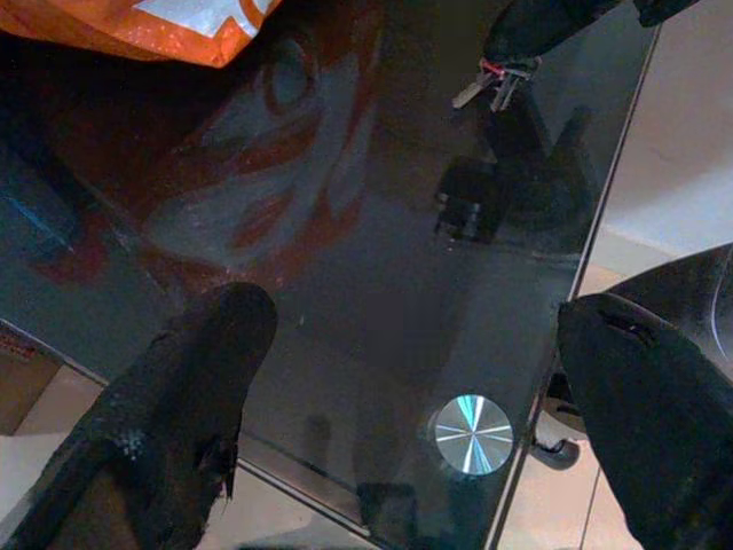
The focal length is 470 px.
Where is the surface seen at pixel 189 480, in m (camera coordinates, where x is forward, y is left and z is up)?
(0.066, 0.026, -0.029)

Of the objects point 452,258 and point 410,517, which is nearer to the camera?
point 410,517

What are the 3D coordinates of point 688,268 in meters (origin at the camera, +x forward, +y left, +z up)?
(0.277, -0.191, 0.006)

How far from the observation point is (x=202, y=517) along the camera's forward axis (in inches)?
2.76

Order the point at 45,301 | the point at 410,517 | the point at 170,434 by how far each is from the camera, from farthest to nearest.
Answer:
the point at 45,301, the point at 410,517, the point at 170,434

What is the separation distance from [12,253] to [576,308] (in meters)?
0.233

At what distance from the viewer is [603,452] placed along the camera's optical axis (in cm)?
8.2

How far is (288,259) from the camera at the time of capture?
204 millimetres

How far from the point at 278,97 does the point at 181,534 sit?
0.226 meters

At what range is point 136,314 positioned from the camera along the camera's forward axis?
0.641ft

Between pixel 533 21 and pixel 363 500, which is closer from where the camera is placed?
pixel 363 500

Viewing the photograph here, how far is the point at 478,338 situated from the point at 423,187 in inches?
2.98

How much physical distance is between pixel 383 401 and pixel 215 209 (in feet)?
0.387

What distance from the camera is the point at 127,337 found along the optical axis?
19.2 centimetres

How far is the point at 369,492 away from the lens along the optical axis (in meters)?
0.167

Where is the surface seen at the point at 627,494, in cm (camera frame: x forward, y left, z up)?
(7.4, -4.1, -3.5)

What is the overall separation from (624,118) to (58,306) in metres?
0.281

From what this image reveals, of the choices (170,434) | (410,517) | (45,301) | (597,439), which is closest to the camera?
(170,434)

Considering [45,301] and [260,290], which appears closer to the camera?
[260,290]

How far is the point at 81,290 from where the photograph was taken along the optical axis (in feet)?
0.656

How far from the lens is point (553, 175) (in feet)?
0.719

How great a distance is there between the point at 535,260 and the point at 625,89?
0.380ft

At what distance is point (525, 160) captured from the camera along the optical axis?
22.2 cm
